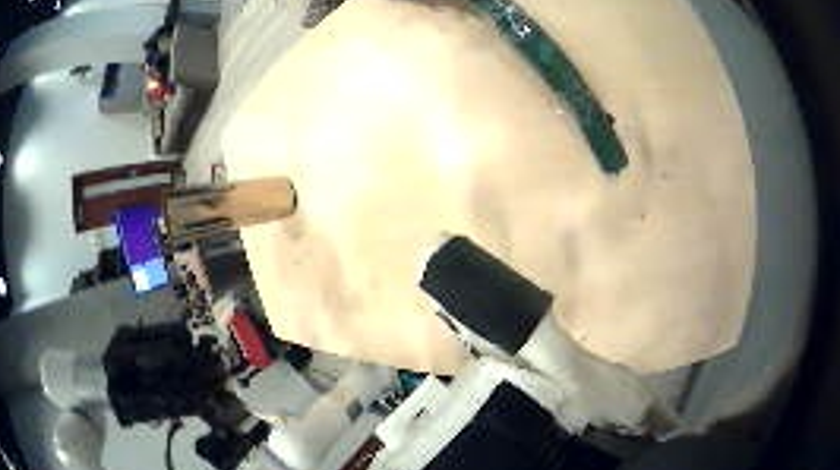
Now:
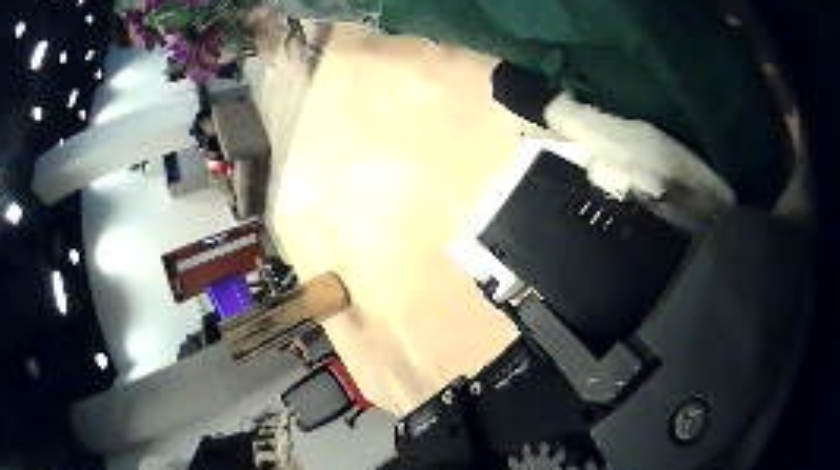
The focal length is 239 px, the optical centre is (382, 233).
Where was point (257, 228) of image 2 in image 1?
[173, 168]
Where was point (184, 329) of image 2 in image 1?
[80, 263]
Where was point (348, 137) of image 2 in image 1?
[357, 55]
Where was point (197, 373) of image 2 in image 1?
[92, 307]
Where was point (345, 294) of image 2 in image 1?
[293, 200]
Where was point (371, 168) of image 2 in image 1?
[369, 81]
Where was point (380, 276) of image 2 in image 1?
[344, 175]
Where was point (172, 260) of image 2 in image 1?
[81, 183]
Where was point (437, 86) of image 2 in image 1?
[446, 37]
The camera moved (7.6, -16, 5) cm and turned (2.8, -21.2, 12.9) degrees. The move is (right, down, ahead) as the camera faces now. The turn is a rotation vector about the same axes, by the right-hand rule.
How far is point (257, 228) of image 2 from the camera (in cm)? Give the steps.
Match in image 1: (173, 168)
Lens distortion: too large to triangulate
Depth by eye: about 387.5 cm
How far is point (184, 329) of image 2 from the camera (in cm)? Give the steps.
Match in image 1: (80, 263)
Lens distortion: too large to triangulate
Depth by eye: about 269.1 cm
